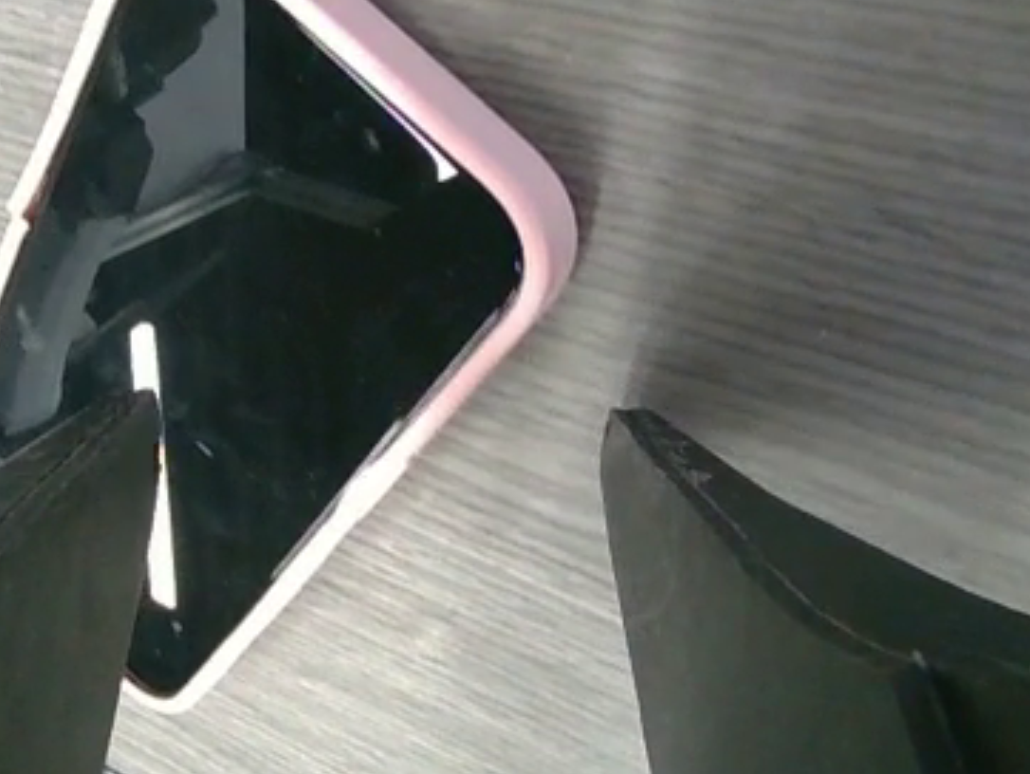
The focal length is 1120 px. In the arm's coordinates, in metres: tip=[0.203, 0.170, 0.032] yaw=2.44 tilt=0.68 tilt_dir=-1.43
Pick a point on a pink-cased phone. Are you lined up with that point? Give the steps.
Pink-cased phone: at (254, 300)
Where the gripper would land if lowered vertically: (409, 400)
Gap right in the picture ≈ -0.027 m
Gap up in the picture ≈ 0.009 m
Picture right, in the arm's axes = (cos(yaw), sin(yaw)) = (cos(2.44), sin(2.44)) = (-0.764, 0.645)
Picture up, in the arm's axes = (-sin(yaw), cos(yaw)) = (-0.645, -0.764)
Move = gap right × picture right + gap up × picture up = -0.027 × (-0.764, 0.645) + 0.009 × (-0.645, -0.764) = (0.015, -0.024) m
New position = tip + move = (0.203, 0.170) + (0.015, -0.024) = (0.218, 0.146) m
Distance to move = √(0.015² + (-0.024)²) = 0.028 m
Lined up (within 0.02 m)? 0.028 ≥ 0.02, so no
